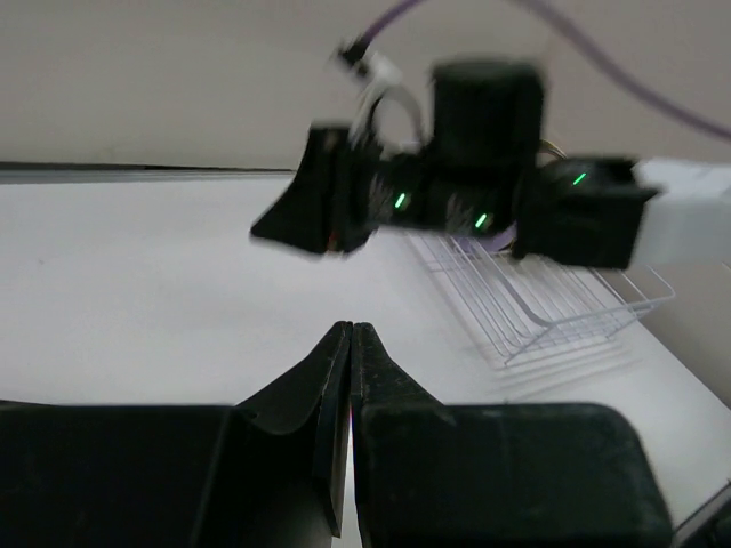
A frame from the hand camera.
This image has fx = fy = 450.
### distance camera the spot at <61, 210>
About 57.4 centimeters.

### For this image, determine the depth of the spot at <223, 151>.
Roughly 74.4 centimeters from the viewpoint.

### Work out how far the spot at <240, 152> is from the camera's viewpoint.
76.0 centimeters.

